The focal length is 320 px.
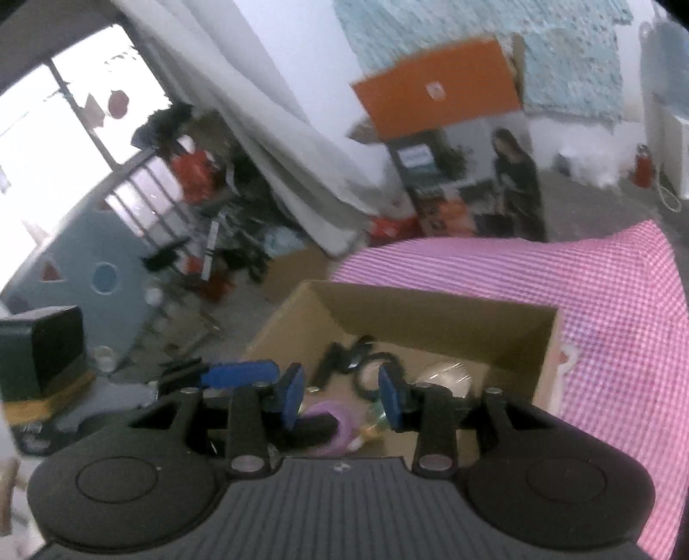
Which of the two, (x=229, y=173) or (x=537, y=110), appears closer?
(x=537, y=110)

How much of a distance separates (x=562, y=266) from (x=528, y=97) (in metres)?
1.182

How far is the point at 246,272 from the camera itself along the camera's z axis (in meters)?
1.930

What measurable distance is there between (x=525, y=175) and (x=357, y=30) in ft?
3.602

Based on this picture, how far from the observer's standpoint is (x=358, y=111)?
1.315 metres

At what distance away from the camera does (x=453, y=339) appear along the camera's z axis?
32.9 centimetres

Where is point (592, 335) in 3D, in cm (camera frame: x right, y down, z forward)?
(27.9, 4.7, 27.7)

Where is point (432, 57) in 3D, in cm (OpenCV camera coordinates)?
(22.6, -58.6, 62.0)

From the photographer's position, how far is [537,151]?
1.199 metres

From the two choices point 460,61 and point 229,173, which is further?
point 229,173

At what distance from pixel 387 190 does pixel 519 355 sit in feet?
4.235

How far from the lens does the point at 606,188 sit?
967 millimetres

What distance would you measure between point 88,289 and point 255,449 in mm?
2189

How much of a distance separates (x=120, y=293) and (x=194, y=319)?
69.5 centimetres

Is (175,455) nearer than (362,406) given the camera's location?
Yes

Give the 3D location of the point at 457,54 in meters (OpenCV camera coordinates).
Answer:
(0.281, -0.580, 0.588)

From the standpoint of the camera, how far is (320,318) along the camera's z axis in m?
0.438

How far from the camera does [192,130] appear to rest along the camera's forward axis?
1.983 m

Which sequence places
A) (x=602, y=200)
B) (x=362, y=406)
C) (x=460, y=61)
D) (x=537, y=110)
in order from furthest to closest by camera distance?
1. (x=537, y=110)
2. (x=602, y=200)
3. (x=460, y=61)
4. (x=362, y=406)

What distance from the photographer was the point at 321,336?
0.441m

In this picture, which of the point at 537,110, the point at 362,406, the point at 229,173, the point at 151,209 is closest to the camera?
the point at 362,406

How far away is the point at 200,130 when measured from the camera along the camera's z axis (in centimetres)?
199.7

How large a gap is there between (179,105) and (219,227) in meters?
0.844
